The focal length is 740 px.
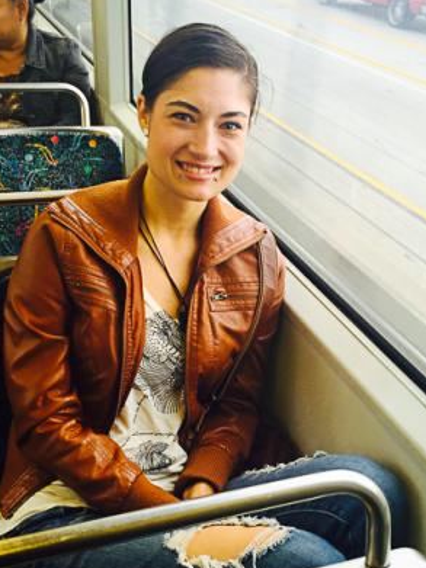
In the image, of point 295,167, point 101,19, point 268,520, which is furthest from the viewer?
point 101,19

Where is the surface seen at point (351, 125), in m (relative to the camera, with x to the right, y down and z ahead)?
(0.28, -0.33, 1.55)

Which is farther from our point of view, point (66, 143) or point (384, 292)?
point (66, 143)

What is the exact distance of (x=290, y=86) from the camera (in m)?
1.77

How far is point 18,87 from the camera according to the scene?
79.5 inches

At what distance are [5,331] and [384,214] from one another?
767 millimetres

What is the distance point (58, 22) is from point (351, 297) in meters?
3.79

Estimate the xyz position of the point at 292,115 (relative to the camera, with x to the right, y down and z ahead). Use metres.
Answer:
(0.19, -0.40, 1.79)

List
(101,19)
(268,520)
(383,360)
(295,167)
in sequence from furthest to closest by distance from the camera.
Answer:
1. (101,19)
2. (295,167)
3. (383,360)
4. (268,520)

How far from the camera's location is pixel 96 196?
1.21 meters

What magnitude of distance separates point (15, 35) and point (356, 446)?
6.49 ft

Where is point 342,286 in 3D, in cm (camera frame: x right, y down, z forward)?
(26, 1, 152)

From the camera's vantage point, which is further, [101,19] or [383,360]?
[101,19]

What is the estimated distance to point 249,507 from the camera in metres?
0.66

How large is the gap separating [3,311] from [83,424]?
0.24m

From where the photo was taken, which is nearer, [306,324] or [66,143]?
[306,324]

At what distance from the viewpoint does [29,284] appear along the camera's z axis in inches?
43.7

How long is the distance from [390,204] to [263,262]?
1.06 feet

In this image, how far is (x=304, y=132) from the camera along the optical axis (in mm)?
1748

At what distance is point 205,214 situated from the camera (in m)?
1.29

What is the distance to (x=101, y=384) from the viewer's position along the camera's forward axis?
3.78 feet

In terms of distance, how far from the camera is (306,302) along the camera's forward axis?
1418mm

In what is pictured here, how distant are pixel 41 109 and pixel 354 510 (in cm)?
197
